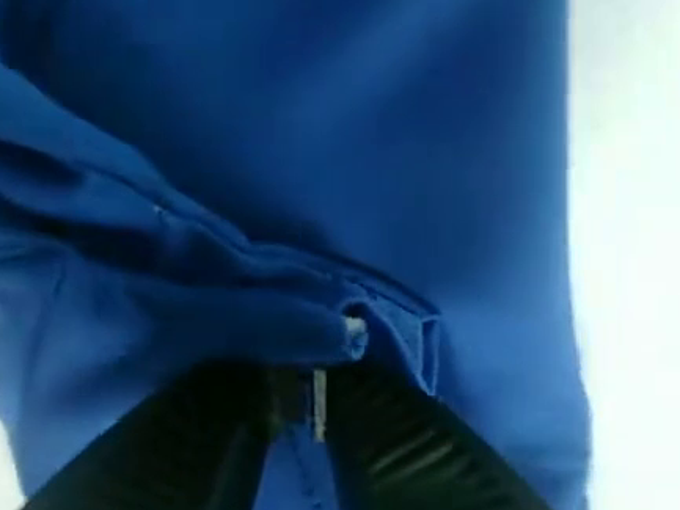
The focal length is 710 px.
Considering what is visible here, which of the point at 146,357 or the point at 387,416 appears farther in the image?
the point at 146,357

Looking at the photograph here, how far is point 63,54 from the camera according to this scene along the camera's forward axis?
0.370 ft

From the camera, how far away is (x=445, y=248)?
12.6cm

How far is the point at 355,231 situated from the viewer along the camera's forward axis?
125 millimetres

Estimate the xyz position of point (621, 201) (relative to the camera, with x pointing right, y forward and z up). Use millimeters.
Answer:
(52, 131, 10)

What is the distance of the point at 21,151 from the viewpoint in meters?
0.11

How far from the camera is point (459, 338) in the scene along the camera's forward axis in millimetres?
132

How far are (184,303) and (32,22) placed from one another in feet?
0.17

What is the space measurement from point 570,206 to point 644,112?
21mm

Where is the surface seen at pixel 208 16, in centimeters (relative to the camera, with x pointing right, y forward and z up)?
(-2.1, 11.2, 3.8)

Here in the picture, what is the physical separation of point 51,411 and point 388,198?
0.07m

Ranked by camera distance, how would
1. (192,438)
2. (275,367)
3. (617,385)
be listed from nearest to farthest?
(192,438) < (275,367) < (617,385)

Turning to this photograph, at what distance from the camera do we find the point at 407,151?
4.75 inches

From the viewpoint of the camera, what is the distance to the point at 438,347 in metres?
0.13

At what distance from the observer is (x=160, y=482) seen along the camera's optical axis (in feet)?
0.30

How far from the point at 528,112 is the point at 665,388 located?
0.07 m

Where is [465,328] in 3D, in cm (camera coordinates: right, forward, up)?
(2.3, 13.1, -1.4)

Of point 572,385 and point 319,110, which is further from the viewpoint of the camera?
point 572,385

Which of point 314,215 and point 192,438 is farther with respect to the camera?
point 314,215

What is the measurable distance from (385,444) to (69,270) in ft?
0.20

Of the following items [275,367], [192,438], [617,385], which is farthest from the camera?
[617,385]

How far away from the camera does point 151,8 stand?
0.363ft

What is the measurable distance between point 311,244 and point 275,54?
0.108ft
